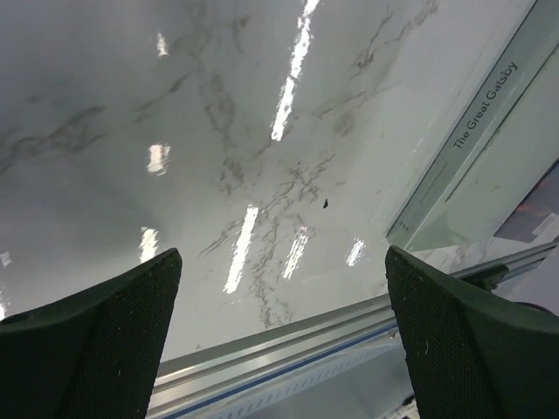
- depth at the point at (363, 272) (centimetres): 28.2
- the point at (89, 328) depth (from camera) (centimetres): 8.2
- the point at (363, 13) distance from viewpoint (centimetres): 13.5
- camera depth of the point at (307, 154) (centimetres): 16.8
